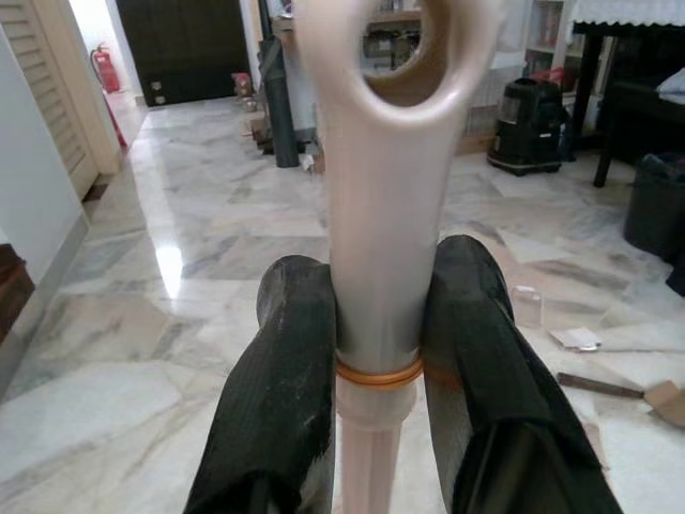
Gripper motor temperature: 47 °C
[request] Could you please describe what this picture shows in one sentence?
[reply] A gripper with two dark fingers holds a pale handle with a hole in its end, above a marble floor in a room with doors and various household items in the background.
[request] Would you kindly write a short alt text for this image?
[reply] Dark gripper fingers holding a pale handle over a marble floor.
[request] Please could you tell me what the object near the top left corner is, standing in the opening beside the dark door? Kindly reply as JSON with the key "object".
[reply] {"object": "fire extinguisher"}
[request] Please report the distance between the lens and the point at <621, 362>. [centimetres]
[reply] About 107.8 centimetres.
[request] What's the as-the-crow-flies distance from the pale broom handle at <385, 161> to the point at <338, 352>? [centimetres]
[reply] About 4.3 centimetres.
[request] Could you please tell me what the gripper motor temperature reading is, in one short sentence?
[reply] The gripper motor temperature is 47 °C.
